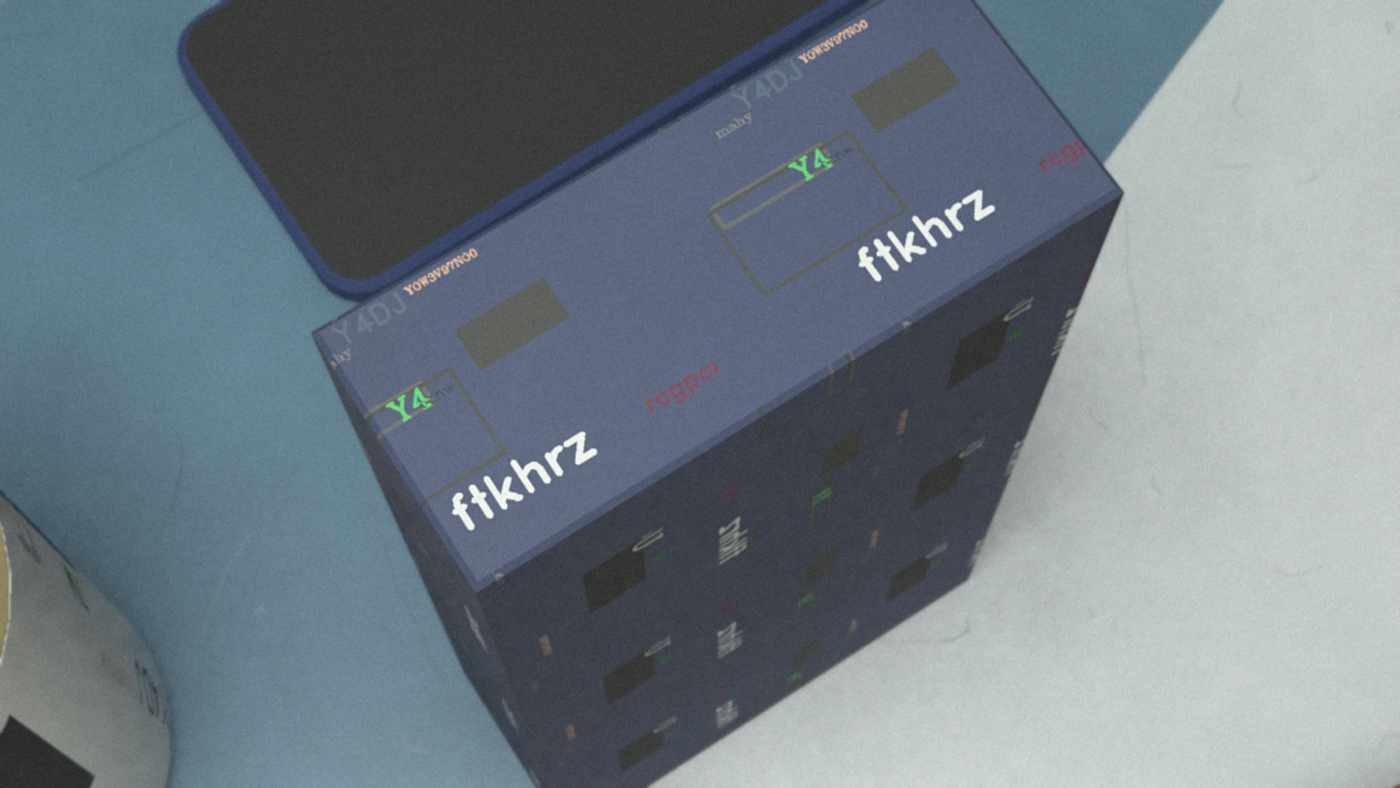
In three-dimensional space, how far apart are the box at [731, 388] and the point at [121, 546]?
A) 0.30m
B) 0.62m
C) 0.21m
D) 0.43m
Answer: C)
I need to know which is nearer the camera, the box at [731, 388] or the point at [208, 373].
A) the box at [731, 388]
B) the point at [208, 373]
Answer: A)
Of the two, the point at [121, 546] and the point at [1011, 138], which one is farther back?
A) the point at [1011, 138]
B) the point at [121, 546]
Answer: B)
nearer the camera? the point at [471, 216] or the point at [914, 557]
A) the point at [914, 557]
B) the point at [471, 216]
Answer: A)
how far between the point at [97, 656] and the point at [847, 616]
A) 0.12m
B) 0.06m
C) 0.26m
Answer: A)
